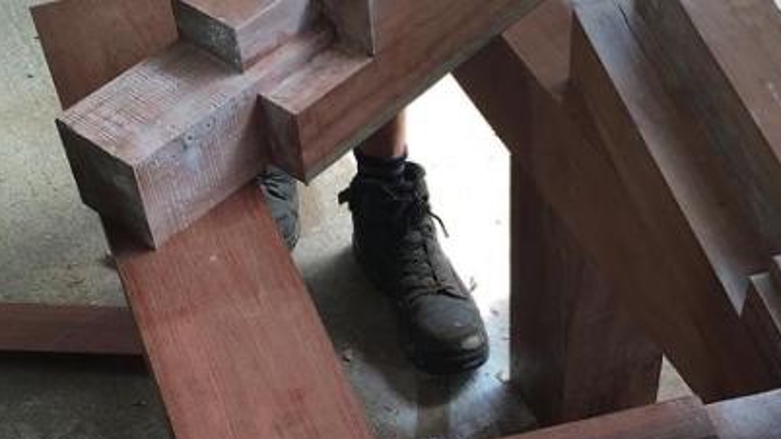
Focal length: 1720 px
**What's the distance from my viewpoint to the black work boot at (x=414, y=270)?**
About 8 feet

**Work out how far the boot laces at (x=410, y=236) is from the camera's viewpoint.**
About 8 feet

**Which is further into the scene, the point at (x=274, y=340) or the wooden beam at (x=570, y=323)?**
The wooden beam at (x=570, y=323)

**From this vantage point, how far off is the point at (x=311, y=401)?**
About 5 feet

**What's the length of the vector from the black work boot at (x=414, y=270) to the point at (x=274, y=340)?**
About 3 feet

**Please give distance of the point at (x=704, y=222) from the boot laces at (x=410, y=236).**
About 3 feet

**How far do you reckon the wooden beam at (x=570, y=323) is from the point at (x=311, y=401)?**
About 2 feet

